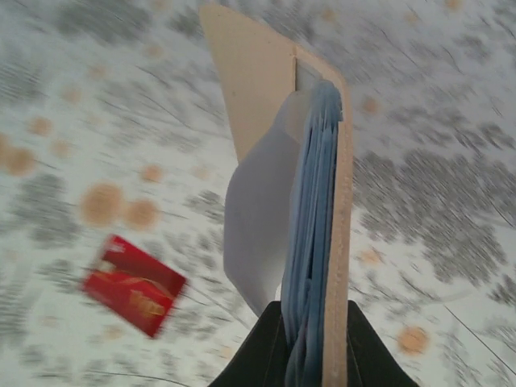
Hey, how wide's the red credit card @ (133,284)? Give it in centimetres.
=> approximately 5.3 cm
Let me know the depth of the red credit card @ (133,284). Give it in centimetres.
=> approximately 28.8 cm
